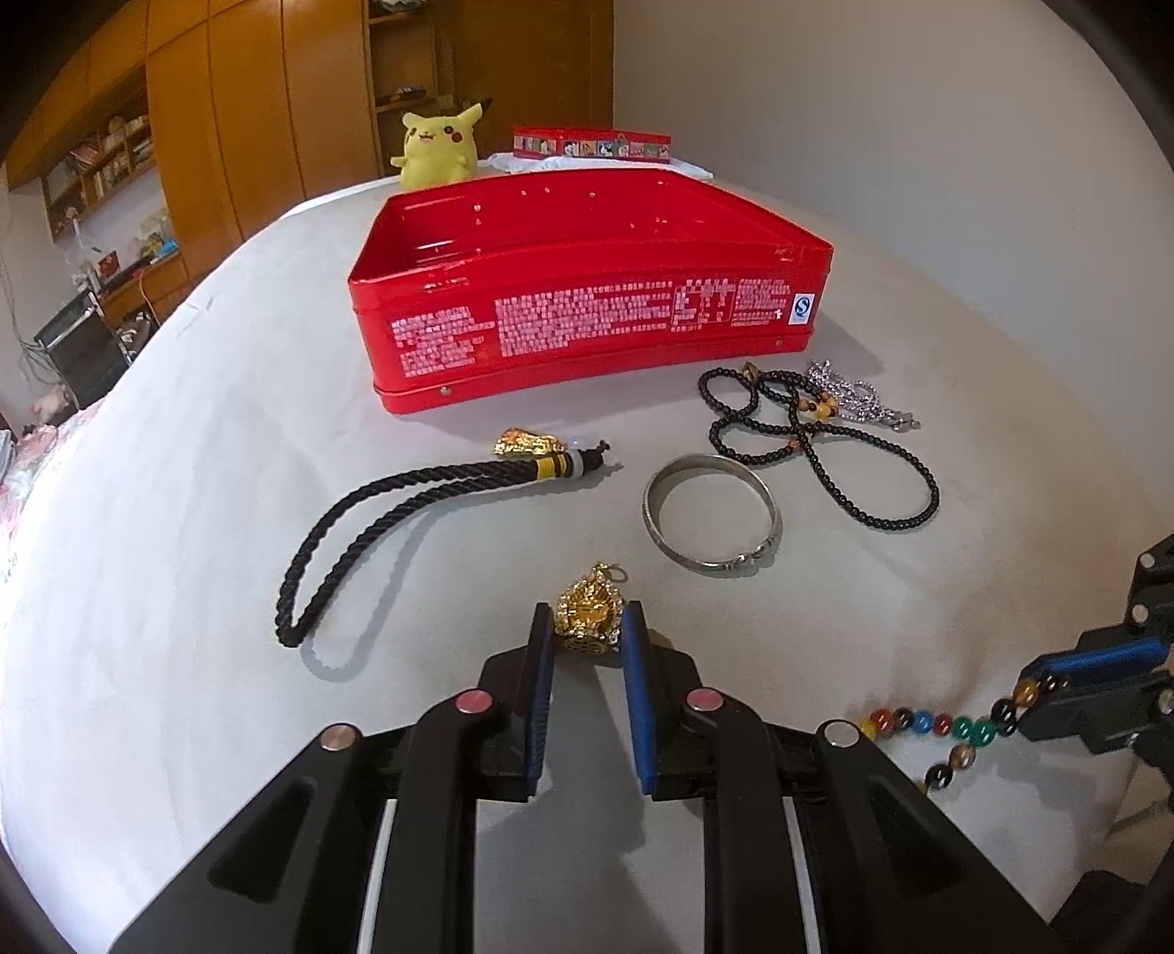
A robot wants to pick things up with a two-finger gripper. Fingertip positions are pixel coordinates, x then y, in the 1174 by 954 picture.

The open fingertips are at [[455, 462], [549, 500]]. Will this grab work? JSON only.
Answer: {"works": false, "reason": "slips"}

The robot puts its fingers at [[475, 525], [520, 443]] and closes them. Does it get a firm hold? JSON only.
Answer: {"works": true}

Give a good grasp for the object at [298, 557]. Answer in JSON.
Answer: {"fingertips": [[384, 461], [465, 538]]}

